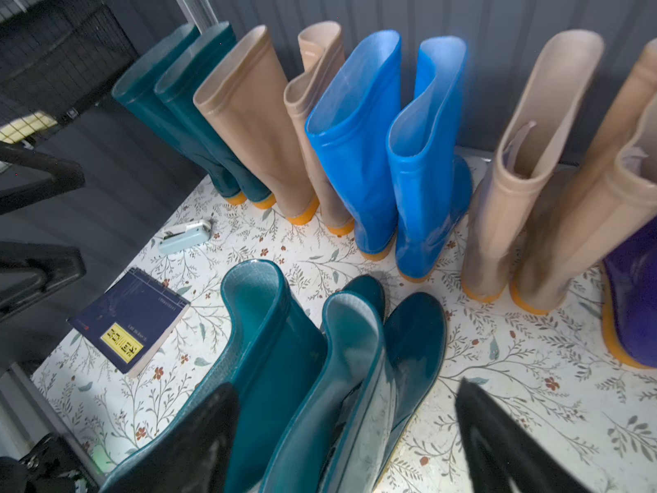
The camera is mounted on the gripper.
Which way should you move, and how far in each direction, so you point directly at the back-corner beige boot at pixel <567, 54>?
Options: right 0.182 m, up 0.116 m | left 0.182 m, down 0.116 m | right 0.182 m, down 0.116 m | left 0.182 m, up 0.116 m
right 0.182 m, up 0.116 m

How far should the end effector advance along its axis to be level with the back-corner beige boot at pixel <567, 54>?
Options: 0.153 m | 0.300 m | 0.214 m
0.214 m

